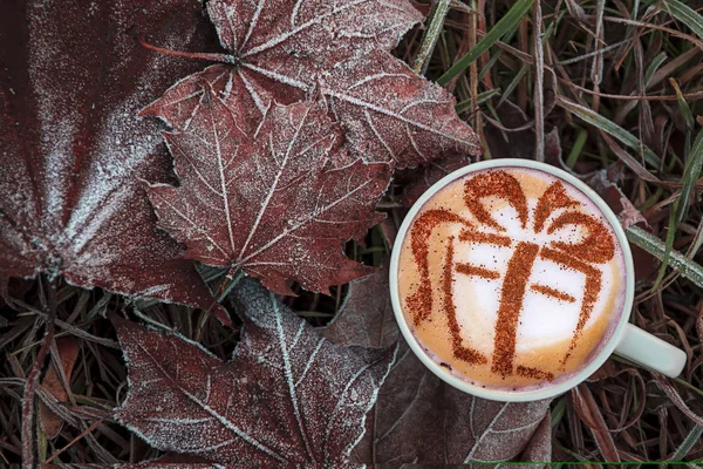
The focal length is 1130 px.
Range to the green grass blade near 609,129?
About 46.9 centimetres from the camera.
I'd like the distance from the camera to the white ceramic cup near 619,339.
Somewhere near 42.5 centimetres.
How far away from the viewer does the frost-covered leaf near 252,389 sit?
It's roughly 42.9 centimetres from the lens.
Where along the depth axis is the spot at 223,167, counting from the camera?
Approximately 42.0 centimetres.
What's the depth to the spot at 421,235?
It's about 43.0 centimetres away.
